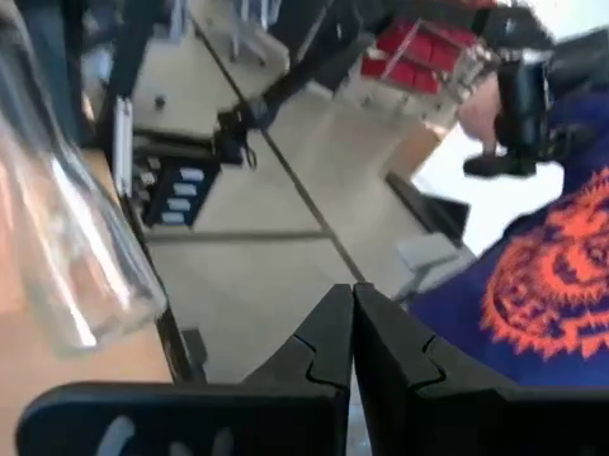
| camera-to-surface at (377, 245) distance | 2.64 meters |
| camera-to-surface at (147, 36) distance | 0.62 meters |
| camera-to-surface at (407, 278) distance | 2.53 meters |
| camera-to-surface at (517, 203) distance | 3.03 meters |
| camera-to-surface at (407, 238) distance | 2.91 meters |
